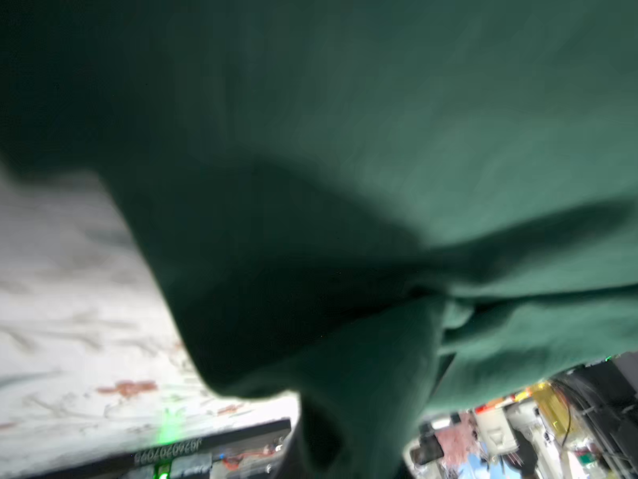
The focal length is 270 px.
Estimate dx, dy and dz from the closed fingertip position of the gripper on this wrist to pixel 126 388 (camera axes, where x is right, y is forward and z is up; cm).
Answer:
(-8.7, 2.5, -0.7)

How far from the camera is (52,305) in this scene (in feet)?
0.234

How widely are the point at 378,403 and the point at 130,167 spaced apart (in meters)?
0.069

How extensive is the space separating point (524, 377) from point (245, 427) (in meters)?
0.220

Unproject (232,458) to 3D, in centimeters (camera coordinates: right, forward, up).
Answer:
(-8.0, 25.8, -19.1)

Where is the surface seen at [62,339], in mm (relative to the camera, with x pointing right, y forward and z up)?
(-73, 83, -27)

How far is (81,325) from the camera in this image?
0.080m

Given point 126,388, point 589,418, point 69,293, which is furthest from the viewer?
point 589,418

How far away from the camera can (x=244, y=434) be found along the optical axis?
9.54 inches

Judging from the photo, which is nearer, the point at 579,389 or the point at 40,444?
the point at 40,444

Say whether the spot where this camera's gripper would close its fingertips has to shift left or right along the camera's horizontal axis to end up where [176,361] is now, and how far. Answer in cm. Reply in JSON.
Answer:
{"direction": "left", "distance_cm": 6.2}

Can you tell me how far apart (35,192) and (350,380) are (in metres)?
0.070

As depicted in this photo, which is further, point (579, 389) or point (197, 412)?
point (579, 389)

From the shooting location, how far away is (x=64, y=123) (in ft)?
0.140

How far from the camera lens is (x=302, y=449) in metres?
0.065

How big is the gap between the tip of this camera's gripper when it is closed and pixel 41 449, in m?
0.172

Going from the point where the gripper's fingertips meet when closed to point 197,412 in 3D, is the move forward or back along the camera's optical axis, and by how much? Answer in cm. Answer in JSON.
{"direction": "forward", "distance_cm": 7.4}

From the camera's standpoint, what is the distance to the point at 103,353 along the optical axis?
3.71 inches

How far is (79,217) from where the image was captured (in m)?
0.054

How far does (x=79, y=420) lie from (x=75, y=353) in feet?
0.237

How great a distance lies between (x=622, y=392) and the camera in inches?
14.43

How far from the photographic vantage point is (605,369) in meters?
0.392

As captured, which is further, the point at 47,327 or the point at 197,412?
the point at 197,412

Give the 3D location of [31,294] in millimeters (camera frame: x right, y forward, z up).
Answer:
(-65, 67, -12)

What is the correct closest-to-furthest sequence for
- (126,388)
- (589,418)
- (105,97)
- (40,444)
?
(105,97)
(126,388)
(40,444)
(589,418)
